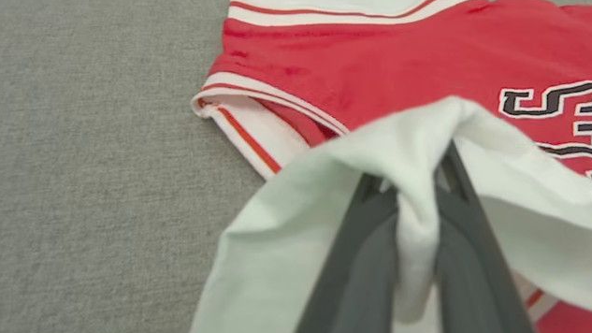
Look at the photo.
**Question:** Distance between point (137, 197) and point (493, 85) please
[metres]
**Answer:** 0.178 meters.

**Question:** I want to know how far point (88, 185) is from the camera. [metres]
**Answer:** 0.201 meters.

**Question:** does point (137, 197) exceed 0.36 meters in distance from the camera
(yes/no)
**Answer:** No.

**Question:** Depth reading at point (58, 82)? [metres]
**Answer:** 0.238 meters.

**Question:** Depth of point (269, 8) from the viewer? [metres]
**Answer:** 0.258 meters.

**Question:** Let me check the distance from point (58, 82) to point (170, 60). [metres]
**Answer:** 0.051 meters.

